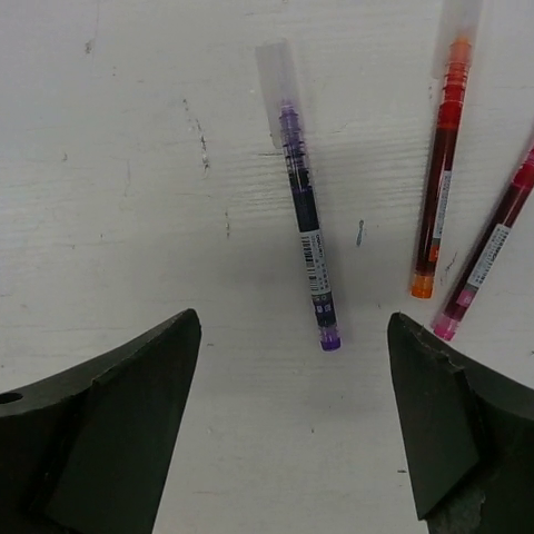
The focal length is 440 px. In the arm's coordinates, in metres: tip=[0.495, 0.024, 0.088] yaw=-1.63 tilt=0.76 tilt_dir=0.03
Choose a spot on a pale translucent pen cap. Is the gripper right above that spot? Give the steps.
Pale translucent pen cap: at (274, 60)
Where the gripper would land: (307, 291)
Error right in the image ≈ -0.015 m
Error up in the image ≈ 0.104 m
Image right, in the arm's axes = (cos(yaw), sin(yaw)) = (cos(-1.63), sin(-1.63)) = (-0.059, -0.998)
Image up, in the arm's axes = (-sin(yaw), cos(yaw)) = (0.998, -0.059)
Move = error right · image right + error up · image up = -0.015 · (-0.059, -0.998) + 0.104 · (0.998, -0.059) = (0.105, 0.009) m
Goal = tip + move = (0.495, 0.024) + (0.105, 0.009) = (0.600, 0.033) m
Length of the move = √(0.105² + 0.009²) = 0.105 m
Lined up (within 0.02 m)? 0.105 ≥ 0.02, so no
